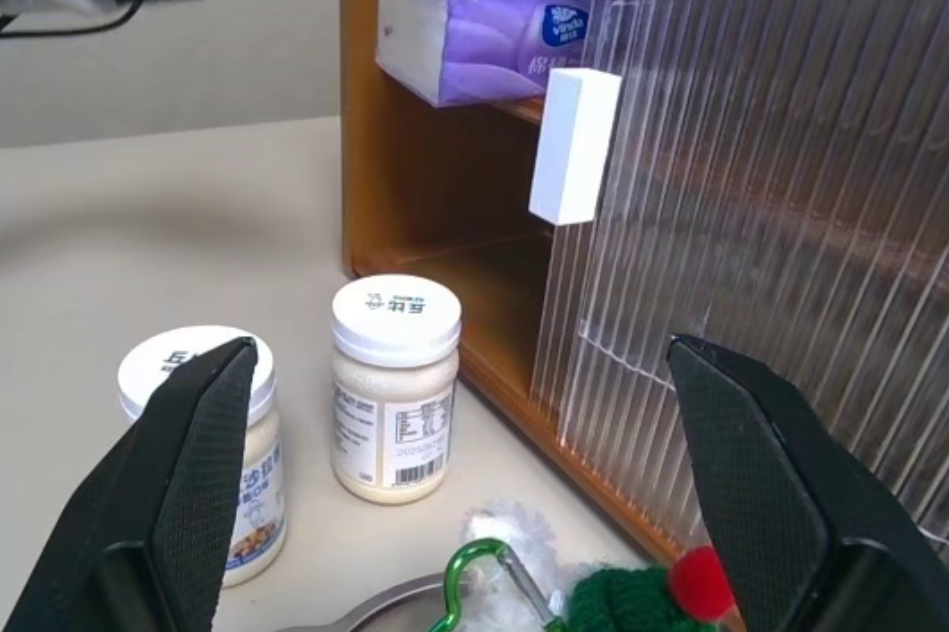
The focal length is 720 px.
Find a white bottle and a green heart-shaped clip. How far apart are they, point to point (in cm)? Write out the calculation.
White bottle: pixel (398, 328), depth ≈ 28.6 cm
Green heart-shaped clip: pixel (477, 548), depth ≈ 20.7 cm
Gap in the image plane ≈ 6.7 cm
Depth gap = 28.6 - 20.7 = 7.9 cm
Straight-line distance = sqrt(gap in the image plane^2 + depth gap^2) = sqrt(6.7^2 + 7.9^2) = 10.4 cm
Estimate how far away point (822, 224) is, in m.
0.205
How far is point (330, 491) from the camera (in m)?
0.331
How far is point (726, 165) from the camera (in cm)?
22.6
